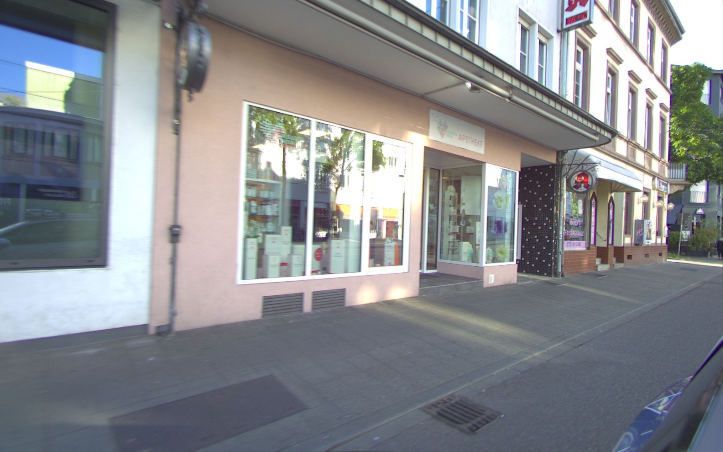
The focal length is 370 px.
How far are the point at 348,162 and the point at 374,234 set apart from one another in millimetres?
1768

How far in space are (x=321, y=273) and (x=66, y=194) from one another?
3.33 metres

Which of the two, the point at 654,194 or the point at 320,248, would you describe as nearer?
the point at 320,248

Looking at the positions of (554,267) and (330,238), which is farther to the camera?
(554,267)

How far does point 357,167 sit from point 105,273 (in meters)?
3.67

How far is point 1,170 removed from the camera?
11.7ft

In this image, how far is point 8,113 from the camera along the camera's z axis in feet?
11.7

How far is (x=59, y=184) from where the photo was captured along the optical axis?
149 inches

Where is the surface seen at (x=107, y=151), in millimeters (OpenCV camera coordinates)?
(-2535, -684, 3805)

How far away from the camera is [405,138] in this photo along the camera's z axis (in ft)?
21.6

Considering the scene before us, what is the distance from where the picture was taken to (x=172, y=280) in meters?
4.20

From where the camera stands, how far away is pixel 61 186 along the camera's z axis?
12.6 ft

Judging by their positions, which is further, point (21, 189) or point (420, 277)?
point (420, 277)

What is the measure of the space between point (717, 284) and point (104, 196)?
1540 centimetres

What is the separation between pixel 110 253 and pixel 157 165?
1.00 meters

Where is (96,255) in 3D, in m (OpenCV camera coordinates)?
(-2.60, 0.33, 3.74)

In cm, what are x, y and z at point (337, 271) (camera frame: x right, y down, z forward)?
(-30, 74, 582)

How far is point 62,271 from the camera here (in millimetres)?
3598

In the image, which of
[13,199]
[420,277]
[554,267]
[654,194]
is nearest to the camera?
[13,199]

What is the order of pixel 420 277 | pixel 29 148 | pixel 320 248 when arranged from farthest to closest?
pixel 420 277
pixel 320 248
pixel 29 148

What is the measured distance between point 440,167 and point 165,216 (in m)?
6.76

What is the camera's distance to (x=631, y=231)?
15893 millimetres

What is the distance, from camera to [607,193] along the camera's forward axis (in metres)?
13.9
